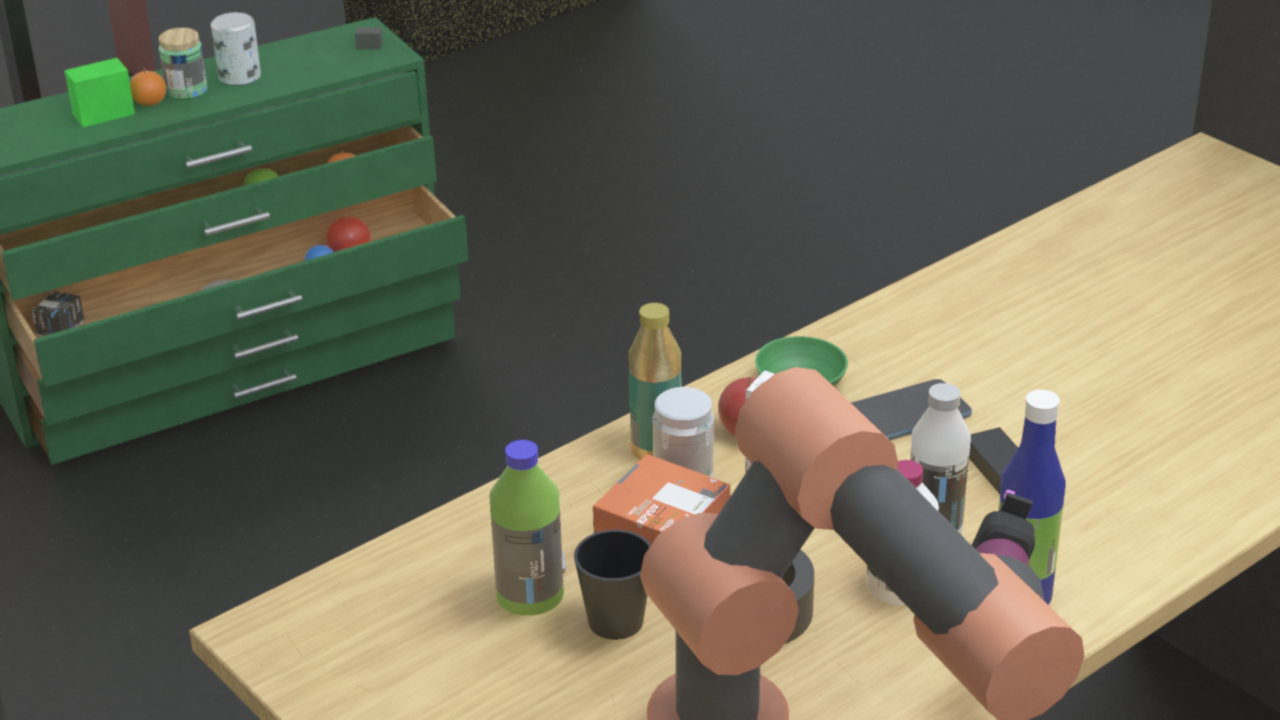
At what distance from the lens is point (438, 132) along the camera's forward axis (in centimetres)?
472.9

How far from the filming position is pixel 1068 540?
212.5 cm

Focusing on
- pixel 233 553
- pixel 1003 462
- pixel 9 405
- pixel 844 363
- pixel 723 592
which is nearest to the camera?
pixel 723 592

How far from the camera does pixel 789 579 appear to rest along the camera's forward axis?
2.044 metres

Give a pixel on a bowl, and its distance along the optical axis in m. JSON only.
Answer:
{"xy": [803, 357], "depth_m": 2.386}

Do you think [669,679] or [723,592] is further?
[669,679]

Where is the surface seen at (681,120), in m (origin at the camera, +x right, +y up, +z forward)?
(0.094, 0.541, 4.758)

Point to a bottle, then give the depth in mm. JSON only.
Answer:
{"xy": [526, 534], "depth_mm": 1986}

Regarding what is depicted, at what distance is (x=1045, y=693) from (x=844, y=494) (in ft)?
0.754

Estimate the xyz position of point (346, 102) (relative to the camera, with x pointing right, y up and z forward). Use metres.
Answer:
(-0.519, 0.456, 3.725)

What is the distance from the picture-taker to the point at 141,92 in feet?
11.835

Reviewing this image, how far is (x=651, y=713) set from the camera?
187.6cm

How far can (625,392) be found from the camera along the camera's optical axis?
3.866 meters

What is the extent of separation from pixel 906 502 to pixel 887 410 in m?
0.580

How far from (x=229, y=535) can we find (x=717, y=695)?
187.2 cm

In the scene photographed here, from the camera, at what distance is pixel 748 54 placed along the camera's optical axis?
5.036 m

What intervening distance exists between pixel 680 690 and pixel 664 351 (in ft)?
1.460

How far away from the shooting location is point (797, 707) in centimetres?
193.0
